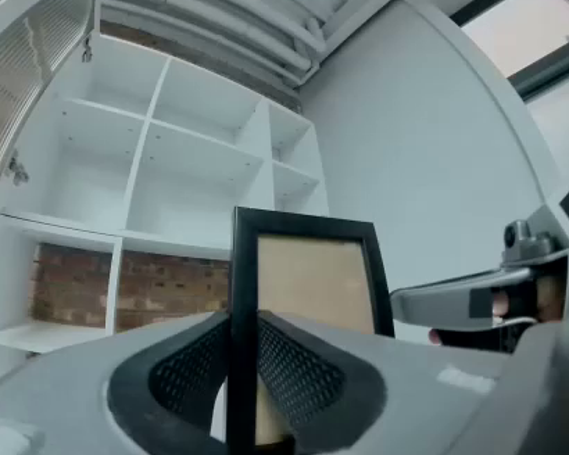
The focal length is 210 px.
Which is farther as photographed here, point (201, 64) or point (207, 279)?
point (201, 64)

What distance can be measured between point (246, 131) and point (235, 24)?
2.422 feet

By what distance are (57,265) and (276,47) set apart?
1.560m

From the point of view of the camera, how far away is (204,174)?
74.0cm

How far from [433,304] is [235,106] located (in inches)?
36.16

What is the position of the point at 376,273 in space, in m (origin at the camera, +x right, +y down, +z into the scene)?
(0.070, 0.035, 0.155)

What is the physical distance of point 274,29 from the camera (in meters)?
1.082

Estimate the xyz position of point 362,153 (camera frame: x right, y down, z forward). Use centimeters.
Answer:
(42.8, -38.9, 107.3)

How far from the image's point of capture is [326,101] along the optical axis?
1303 mm

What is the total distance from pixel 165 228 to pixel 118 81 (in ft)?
2.004

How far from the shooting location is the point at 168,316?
63.5 cm

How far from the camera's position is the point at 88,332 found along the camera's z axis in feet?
1.426

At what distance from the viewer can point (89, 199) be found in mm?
476

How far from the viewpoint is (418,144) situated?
2.815 ft

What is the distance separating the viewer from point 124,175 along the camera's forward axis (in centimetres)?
56.1

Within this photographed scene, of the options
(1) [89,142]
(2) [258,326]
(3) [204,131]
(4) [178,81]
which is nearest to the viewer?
(2) [258,326]

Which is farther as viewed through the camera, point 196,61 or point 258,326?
point 196,61

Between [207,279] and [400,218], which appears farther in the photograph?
[400,218]

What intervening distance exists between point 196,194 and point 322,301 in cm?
72.3

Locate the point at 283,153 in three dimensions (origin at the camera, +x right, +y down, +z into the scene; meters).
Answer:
(0.003, -0.391, 1.067)

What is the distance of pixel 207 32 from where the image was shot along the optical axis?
2.911 feet

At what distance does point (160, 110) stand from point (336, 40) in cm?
132.3

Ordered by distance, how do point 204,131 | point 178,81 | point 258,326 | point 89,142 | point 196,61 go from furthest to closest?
1. point 196,61
2. point 204,131
3. point 178,81
4. point 89,142
5. point 258,326
